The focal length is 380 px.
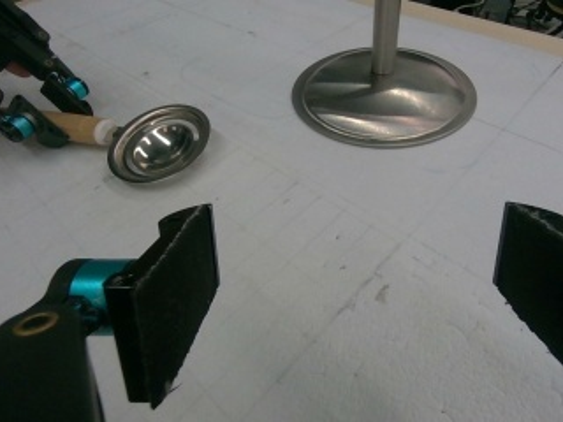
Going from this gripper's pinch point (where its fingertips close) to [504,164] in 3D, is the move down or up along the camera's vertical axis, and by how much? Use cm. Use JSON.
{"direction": "up", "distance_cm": 3.7}

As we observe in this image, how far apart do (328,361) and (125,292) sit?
0.124 meters

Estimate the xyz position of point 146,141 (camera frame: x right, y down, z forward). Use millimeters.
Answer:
(-93, -49, 277)

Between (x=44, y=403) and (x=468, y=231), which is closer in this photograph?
(x=44, y=403)

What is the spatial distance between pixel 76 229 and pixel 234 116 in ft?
0.453

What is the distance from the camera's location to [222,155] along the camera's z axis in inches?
10.88

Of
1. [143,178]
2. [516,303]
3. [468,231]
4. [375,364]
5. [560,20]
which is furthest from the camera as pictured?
[560,20]

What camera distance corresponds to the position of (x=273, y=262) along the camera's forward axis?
208 mm

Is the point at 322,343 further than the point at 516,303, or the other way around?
the point at 322,343

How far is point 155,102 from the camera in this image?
0.335 meters

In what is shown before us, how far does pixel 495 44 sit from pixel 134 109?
1.081ft

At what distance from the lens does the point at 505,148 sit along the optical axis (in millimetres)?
245

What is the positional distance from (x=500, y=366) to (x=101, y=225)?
22.9cm

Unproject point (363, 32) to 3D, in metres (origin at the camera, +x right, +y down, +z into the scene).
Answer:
(0.084, -0.183, 0.384)

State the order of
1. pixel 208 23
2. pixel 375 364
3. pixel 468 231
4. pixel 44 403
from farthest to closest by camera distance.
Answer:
pixel 208 23 → pixel 468 231 → pixel 375 364 → pixel 44 403

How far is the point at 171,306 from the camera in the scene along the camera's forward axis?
0.254 ft

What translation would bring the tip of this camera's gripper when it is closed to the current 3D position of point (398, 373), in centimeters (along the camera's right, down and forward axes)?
(3.1, 6.4, 4.9)

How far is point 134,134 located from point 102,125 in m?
0.029

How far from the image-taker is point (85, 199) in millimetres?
263

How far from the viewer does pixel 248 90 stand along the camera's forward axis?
331 millimetres

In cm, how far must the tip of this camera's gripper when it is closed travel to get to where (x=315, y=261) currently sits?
9.6

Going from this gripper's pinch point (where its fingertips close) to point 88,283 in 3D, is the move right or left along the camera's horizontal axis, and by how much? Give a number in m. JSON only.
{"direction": "left", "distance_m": 0.055}

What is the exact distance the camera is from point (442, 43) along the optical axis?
1.152 ft

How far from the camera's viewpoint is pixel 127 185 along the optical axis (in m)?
0.266

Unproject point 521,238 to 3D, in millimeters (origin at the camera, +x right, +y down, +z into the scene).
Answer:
(57, 7, 86)
